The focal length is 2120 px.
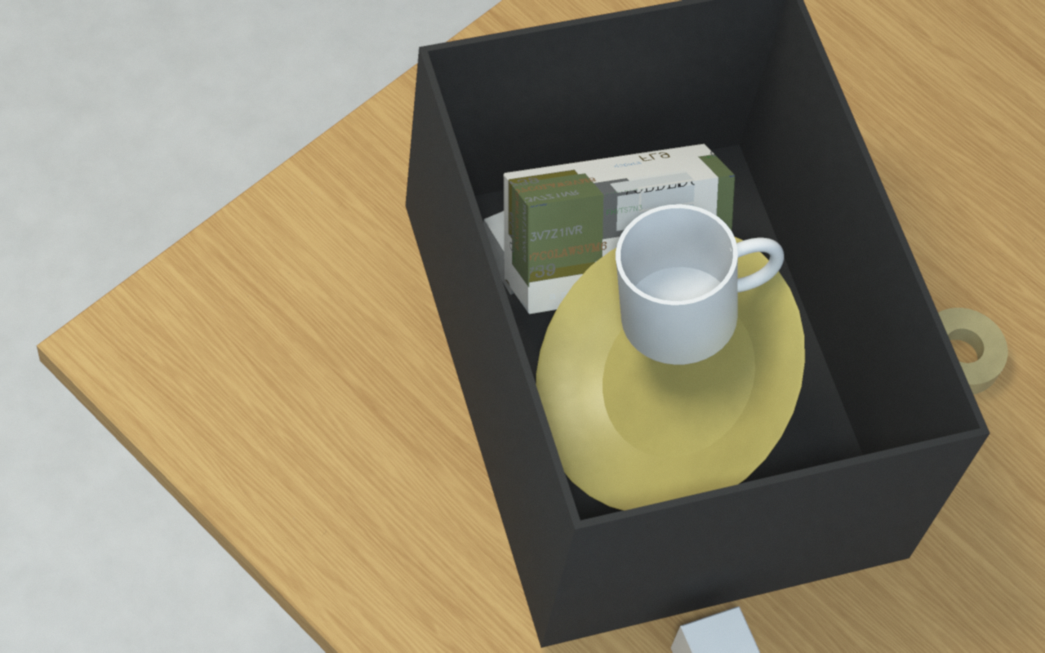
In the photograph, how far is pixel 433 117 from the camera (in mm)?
1573

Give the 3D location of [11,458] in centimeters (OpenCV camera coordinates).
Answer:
(-61.2, 15.8, 253.8)

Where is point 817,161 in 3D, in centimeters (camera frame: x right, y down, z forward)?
(23.0, -12.9, 165.2)

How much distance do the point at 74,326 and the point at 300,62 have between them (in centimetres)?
123.5

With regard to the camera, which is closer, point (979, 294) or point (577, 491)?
point (577, 491)

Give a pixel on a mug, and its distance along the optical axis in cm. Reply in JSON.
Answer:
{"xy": [682, 272], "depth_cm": 159.1}

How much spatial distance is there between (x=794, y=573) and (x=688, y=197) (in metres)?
0.299

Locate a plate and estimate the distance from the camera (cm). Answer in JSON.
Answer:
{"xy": [663, 410], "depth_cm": 159.6}

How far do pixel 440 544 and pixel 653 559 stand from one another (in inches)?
7.97

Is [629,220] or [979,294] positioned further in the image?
[979,294]

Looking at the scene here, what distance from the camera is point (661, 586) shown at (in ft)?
5.053

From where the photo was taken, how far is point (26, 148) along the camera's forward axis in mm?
2752

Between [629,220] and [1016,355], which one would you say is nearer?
[629,220]

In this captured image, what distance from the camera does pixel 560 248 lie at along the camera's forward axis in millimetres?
1623

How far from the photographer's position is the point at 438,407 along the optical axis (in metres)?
1.674

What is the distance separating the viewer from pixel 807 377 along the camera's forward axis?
171.5 cm

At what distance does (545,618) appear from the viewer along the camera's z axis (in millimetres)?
1544

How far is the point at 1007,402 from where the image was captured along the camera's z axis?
1725 millimetres

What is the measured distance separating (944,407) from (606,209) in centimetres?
30.0
